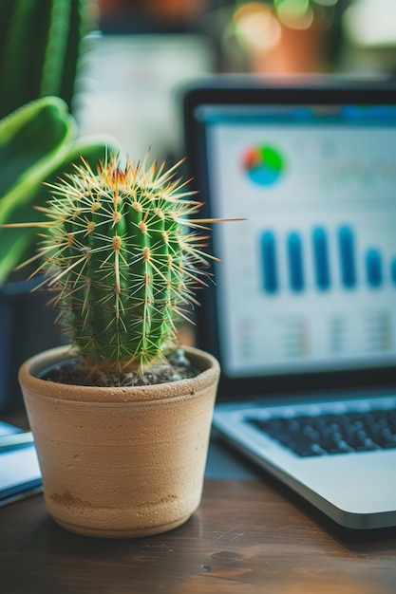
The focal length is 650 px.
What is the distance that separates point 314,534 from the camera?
0.40 meters

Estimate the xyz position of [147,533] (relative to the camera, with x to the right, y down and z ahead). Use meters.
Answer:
(-0.03, 0.14, 0.40)

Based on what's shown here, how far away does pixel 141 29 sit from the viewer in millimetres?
2172

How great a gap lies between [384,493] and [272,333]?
0.92ft

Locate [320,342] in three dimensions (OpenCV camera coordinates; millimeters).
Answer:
(129, 48, 685)

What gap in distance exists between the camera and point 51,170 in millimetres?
507

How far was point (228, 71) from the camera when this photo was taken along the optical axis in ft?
7.72

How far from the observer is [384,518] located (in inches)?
15.1

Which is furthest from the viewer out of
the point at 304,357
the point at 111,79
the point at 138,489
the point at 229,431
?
the point at 111,79

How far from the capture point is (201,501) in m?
0.45

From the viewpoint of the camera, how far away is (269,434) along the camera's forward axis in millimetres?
528

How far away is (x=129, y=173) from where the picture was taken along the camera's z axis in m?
0.40

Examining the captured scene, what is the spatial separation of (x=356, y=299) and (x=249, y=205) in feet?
0.51

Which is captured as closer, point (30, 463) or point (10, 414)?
point (30, 463)

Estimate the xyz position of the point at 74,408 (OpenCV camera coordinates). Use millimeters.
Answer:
(-71, 65, 375)

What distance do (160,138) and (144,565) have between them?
6.24 ft

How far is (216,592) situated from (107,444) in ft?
0.33

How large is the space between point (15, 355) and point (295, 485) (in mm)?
325

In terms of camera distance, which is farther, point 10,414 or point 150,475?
point 10,414

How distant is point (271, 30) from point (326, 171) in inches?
54.6

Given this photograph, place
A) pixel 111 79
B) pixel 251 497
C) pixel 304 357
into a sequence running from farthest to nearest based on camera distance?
pixel 111 79 → pixel 304 357 → pixel 251 497

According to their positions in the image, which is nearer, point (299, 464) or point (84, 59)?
point (299, 464)

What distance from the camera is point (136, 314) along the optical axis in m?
0.39
